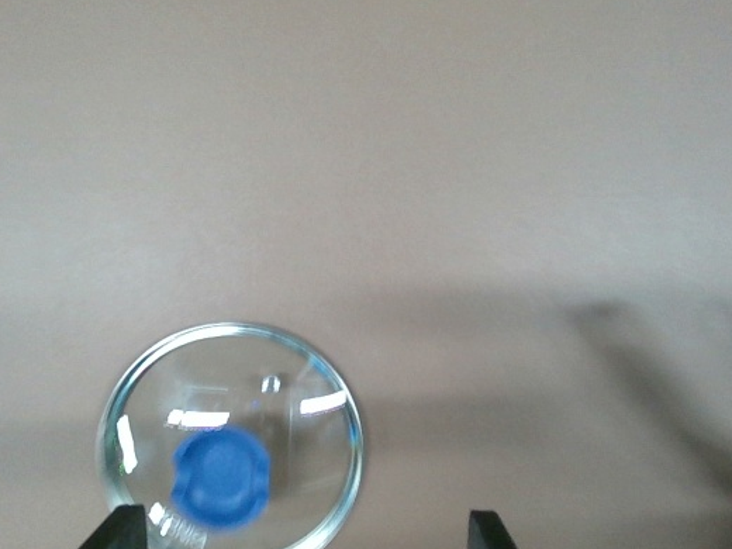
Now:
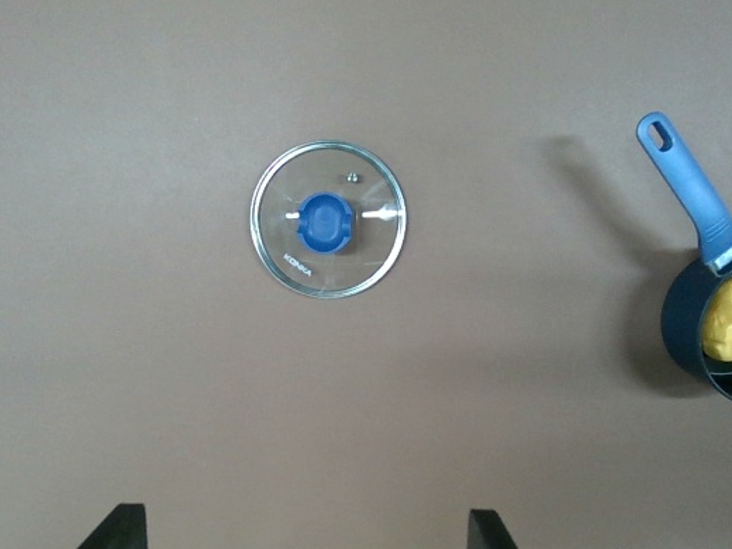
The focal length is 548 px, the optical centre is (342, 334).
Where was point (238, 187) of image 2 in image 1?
[75, 402]
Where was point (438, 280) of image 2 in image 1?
[421, 538]
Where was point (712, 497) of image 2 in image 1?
out of view
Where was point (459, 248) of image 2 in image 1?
[453, 485]
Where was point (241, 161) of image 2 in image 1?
[79, 357]
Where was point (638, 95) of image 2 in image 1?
[714, 240]
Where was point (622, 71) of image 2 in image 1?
[689, 205]
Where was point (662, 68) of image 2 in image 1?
out of view
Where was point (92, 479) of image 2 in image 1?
out of view
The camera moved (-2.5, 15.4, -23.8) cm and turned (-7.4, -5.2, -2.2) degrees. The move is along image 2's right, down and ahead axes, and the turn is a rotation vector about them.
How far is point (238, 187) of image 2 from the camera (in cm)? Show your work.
Same point in image 1: (75, 402)
Lens distortion: small
With the camera's turn undone = (75, 402) rotated by (7.4, 5.2, 2.2) degrees = (135, 321)
Disparity in y = 321 − 187 = 134 px
Pixels from centre = 321 − 334 = -13 px
Depth = (focal length × move down − pixels from centre × move ahead) ÷ disparity = (548 × 15.4 − (-13) × (-23.8)) ÷ 134 = (8439.2 − 309.4) ÷ 134 = 8129.8 ÷ 134 = 60.7 cm
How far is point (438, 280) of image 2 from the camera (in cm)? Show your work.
Same point in image 1: (421, 538)
Lens distortion: small
With the camera's turn undone = (421, 538) rotated by (7.4, 5.2, 2.2) degrees = (462, 467)
Disparity in y = 467 − 280 = 187 px
Pixels from centre = 467 − 334 = 133 px
Depth = (focal length × move down − pixels from centre × move ahead) ÷ disparity = (548 × 15.4 − 133 × (-23.8)) ÷ 187 = (8439.2 − (-3165.4)) ÷ 187 = 11604.6 ÷ 187 = 62.1 cm
